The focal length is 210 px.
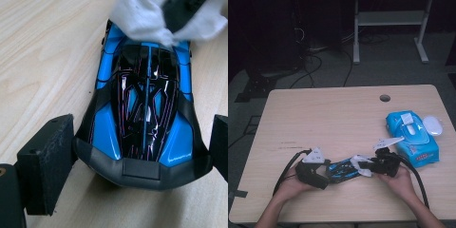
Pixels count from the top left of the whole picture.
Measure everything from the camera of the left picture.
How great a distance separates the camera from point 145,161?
9.8 centimetres

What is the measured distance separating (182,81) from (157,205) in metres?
0.076

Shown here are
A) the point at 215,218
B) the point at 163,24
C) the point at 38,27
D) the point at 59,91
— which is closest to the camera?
the point at 215,218

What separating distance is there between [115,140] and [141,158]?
1.6 cm

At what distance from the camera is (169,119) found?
0.112 metres

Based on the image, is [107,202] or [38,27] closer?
[107,202]

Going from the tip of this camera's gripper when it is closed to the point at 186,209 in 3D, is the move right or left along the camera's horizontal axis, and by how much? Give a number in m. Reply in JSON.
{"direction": "right", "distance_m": 0.026}

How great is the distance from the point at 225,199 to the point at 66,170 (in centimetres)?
9.6

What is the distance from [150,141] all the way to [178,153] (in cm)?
1.6

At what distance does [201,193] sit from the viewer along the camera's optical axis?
12.1cm

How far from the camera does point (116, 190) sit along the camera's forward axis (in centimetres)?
12.1

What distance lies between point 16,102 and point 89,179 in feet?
0.252

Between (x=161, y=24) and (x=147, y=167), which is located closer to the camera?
(x=147, y=167)

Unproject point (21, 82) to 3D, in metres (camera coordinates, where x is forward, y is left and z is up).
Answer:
(0.158, 0.069, 0.024)

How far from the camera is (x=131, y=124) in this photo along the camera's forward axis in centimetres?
11.0

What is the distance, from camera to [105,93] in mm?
116

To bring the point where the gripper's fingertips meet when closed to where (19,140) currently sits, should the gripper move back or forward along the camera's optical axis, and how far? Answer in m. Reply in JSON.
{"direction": "forward", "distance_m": 0.022}

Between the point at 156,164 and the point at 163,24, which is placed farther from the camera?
the point at 163,24

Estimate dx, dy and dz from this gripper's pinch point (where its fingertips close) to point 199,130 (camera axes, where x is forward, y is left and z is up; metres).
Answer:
(-0.012, -0.027, -0.001)

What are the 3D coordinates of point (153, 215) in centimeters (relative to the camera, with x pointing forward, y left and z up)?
(11.4, -2.2, -5.7)

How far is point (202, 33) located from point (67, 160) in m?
0.119

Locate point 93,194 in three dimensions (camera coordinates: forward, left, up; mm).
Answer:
(119, 12, -46)

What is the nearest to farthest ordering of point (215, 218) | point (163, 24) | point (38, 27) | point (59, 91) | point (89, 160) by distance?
1. point (89, 160)
2. point (215, 218)
3. point (163, 24)
4. point (59, 91)
5. point (38, 27)

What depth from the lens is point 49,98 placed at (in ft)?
0.497

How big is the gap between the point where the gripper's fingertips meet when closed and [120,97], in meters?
0.021

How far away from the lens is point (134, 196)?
0.119 meters

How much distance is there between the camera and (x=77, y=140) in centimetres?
9.2
